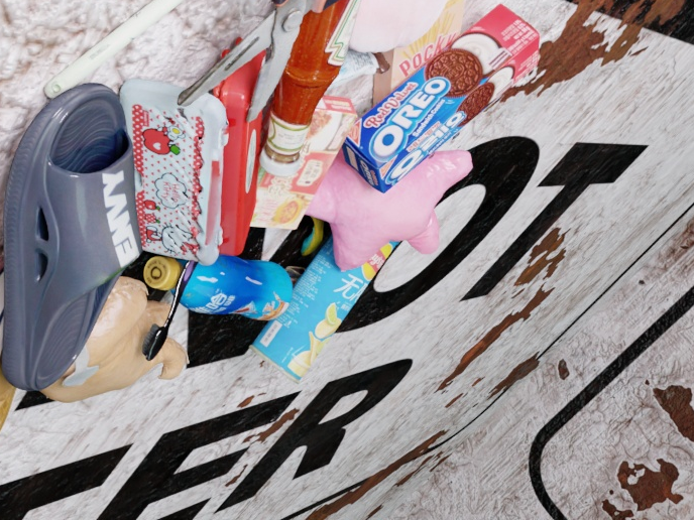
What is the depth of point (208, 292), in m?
0.90
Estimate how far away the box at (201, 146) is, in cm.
75.6
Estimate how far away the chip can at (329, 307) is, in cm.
104.4
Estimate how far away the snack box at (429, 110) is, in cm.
87.5
